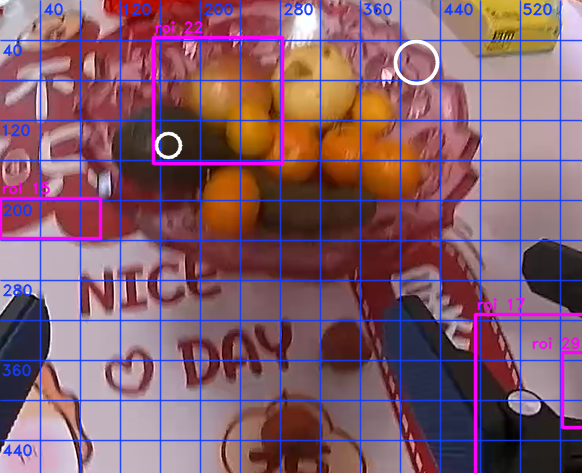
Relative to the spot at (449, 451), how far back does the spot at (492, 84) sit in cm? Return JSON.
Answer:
{"estimate_cm": 37.3}
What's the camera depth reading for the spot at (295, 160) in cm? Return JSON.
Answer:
{"estimate_cm": 32.6}
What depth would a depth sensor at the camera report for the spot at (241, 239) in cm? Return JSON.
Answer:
{"estimate_cm": 27.3}
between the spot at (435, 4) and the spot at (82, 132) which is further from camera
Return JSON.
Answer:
{"estimate": "spot at (435, 4)"}
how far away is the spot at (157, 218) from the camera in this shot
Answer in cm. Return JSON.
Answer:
{"estimate_cm": 25.5}
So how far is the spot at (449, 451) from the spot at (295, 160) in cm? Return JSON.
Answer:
{"estimate_cm": 26.2}
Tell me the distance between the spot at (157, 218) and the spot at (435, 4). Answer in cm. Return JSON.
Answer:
{"estimate_cm": 44.2}
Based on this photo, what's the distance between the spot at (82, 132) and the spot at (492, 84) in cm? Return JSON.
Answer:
{"estimate_cm": 39.8}
